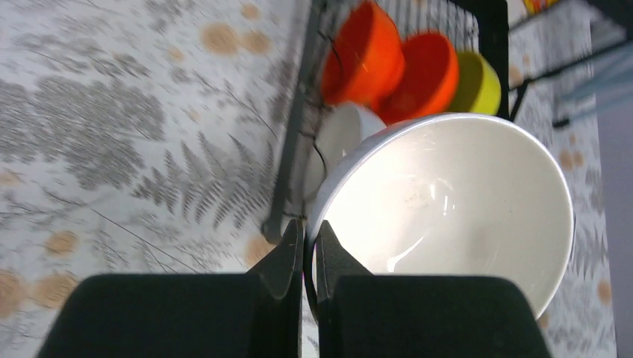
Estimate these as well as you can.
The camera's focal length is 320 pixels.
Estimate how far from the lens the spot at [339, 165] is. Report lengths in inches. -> 5.2
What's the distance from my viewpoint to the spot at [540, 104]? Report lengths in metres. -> 0.573
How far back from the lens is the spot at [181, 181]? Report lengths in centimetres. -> 31.3
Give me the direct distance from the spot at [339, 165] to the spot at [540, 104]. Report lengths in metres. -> 0.607
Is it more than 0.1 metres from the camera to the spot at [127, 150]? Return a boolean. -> True
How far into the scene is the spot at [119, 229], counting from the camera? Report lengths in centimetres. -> 28.5
